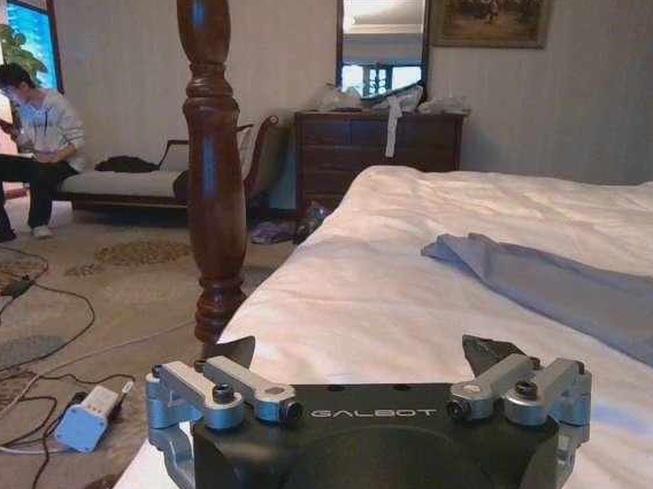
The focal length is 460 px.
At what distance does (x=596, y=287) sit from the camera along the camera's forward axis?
47.3 centimetres

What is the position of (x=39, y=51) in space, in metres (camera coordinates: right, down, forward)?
(-2.697, -1.824, 4.272)

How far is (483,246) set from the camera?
0.55m

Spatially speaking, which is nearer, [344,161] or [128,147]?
[344,161]

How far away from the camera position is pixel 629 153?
337.8cm

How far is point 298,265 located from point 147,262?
2323 millimetres

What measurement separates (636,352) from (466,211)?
618mm

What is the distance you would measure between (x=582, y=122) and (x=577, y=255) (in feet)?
10.73

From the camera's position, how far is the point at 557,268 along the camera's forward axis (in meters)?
0.53

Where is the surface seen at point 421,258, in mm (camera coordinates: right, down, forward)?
(122, 18, 582)

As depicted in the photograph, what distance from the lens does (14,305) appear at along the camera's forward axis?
2.00 metres

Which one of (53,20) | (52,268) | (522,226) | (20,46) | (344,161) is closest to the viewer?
(522,226)

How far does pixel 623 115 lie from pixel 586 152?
35.8 centimetres

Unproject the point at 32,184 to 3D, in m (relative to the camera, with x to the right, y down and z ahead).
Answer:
(-2.009, -0.414, 3.117)

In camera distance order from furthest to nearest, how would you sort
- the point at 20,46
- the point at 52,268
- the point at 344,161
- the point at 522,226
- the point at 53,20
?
the point at 20,46 → the point at 53,20 → the point at 344,161 → the point at 52,268 → the point at 522,226

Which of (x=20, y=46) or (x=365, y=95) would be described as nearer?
(x=365, y=95)

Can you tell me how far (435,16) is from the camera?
3338mm

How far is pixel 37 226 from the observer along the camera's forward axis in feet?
10.45

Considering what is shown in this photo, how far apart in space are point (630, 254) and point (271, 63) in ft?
11.10

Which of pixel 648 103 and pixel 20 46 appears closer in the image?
pixel 648 103

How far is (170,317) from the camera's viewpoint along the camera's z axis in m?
1.92

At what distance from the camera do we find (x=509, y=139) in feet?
11.41

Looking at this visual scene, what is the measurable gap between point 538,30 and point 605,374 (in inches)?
143.16
